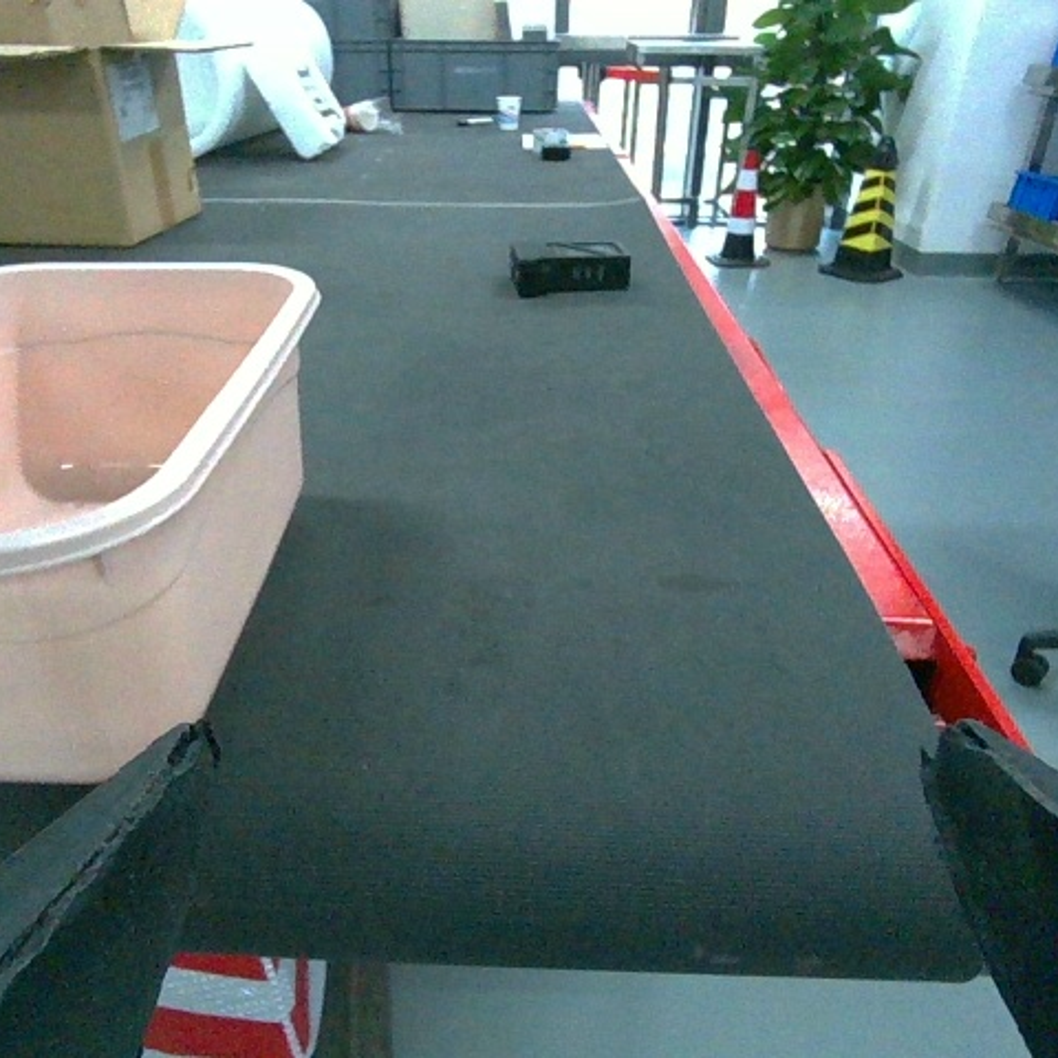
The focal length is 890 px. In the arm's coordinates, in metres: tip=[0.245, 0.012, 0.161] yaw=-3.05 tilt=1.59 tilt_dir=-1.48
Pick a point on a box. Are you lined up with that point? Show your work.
Box: at (12, 554)
Going straight down, the gripper lands: below the image
Error right in the image ≈ -0.159 m
Error up in the image ≈ 0.159 m
Image right, in the arm's axes = (cos(yaw), sin(yaw)) = (cos(-3.05), sin(-3.05)) = (-0.996, -0.091)
Image up, in the arm's axes = (-sin(yaw), cos(yaw)) = (0.091, -0.996)
Move = error right * image right + error up * image up = -0.159 * (-0.996, -0.091) + 0.159 * (0.091, -0.996) = (0.173, -0.144) m
Target = tip + move = (0.245, 0.012) + (0.173, -0.144) = (0.418, -0.132) m
Distance to move = sqrt(0.173^2 + (-0.144)^2) = 0.225 m
Lined up (within 0.02 m)? 0.225 >= 0.02, so no
